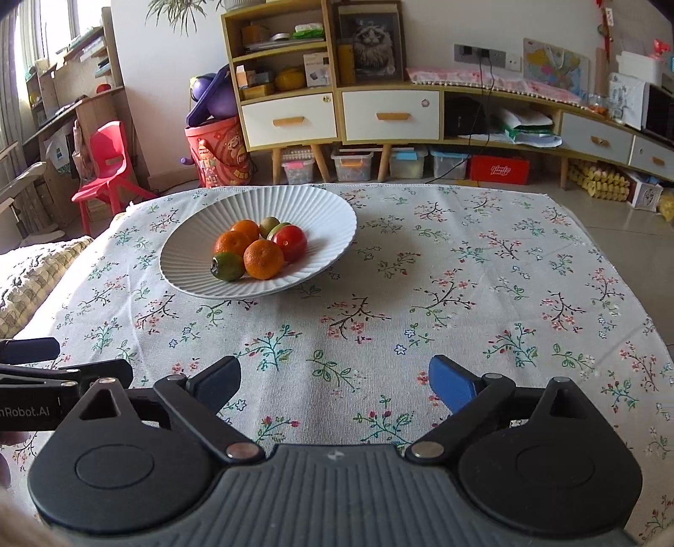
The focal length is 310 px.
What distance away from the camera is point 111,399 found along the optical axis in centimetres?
6.9

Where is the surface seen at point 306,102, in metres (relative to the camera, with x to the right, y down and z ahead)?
(-0.101, -0.675, 1.006)

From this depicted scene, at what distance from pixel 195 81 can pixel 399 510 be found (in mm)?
1450

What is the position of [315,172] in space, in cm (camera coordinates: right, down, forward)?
(-8.1, -48.1, 126.9)

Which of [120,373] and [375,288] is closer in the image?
[120,373]

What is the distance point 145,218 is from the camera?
1.437 ft

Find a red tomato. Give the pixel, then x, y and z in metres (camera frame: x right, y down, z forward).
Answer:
(291, 242), at (-0.039, -0.040, 0.283)

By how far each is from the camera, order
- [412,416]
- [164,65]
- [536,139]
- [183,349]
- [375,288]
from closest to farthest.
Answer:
[412,416]
[183,349]
[375,288]
[536,139]
[164,65]

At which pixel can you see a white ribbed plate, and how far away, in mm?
(194,244), 327 mm

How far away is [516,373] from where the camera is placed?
199 mm

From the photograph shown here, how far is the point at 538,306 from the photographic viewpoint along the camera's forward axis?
0.247m

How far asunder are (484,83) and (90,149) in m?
1.806

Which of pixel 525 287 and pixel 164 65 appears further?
pixel 164 65

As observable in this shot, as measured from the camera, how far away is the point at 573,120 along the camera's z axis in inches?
33.99

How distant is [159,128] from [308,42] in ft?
3.155

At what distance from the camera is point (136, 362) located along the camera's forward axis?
23.7 centimetres

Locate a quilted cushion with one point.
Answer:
[34,274]

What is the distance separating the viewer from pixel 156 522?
3.2cm

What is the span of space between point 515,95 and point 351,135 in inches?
26.72

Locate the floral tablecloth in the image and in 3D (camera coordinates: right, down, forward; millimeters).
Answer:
(464, 295), at (118, 8, 269)

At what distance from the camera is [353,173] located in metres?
1.229
